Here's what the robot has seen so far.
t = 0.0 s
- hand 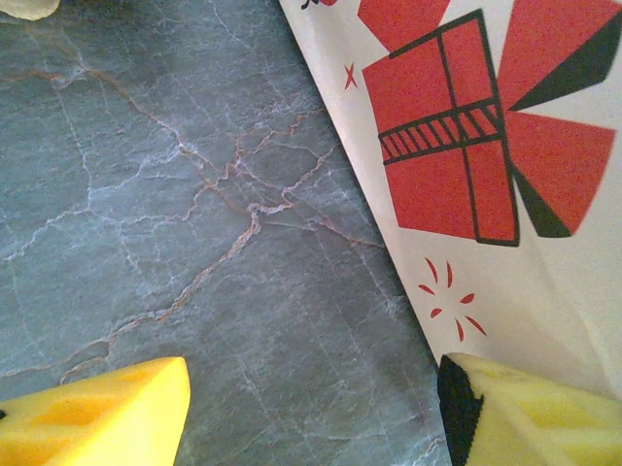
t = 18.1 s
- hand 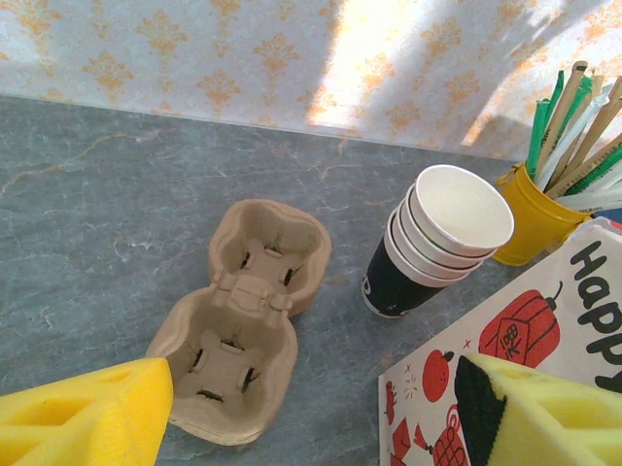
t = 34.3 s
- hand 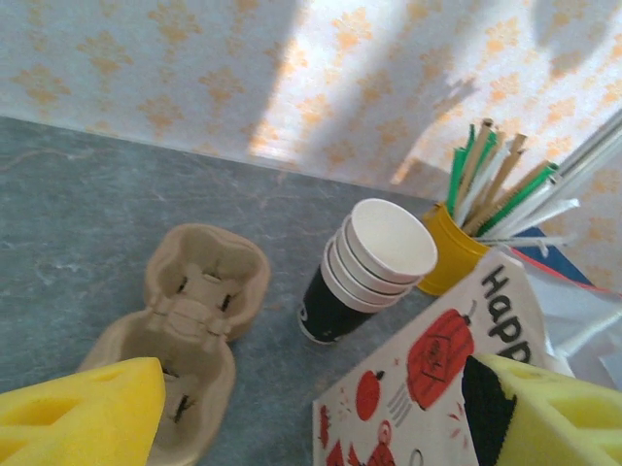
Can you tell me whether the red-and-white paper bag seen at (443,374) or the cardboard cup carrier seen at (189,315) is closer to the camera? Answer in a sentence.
The red-and-white paper bag is closer.
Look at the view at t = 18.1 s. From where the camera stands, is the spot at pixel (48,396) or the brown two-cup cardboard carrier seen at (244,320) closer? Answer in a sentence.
The spot at pixel (48,396) is the nearer one.
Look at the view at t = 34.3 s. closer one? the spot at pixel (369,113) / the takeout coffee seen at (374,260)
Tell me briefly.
The takeout coffee seen at (374,260), I think.
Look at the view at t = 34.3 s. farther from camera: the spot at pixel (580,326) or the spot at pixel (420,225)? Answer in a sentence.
The spot at pixel (420,225) is further away.
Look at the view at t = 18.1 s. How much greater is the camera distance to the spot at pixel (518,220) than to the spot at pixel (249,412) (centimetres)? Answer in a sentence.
Depth difference is 18.4cm.
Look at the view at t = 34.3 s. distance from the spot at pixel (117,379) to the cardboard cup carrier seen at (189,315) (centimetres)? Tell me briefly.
Close to 24.5cm.
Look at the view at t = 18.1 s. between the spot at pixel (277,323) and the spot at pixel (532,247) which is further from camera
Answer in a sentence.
It would be the spot at pixel (532,247).
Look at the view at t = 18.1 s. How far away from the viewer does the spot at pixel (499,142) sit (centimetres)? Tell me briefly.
Depth: 67.2cm.
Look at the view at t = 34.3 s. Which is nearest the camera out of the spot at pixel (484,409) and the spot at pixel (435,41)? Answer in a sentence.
The spot at pixel (484,409) is nearer the lens.
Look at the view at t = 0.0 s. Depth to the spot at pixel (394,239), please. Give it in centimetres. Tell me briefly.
Estimated at 12.2cm.
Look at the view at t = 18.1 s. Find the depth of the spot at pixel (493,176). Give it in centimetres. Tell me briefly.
65.2cm from the camera.
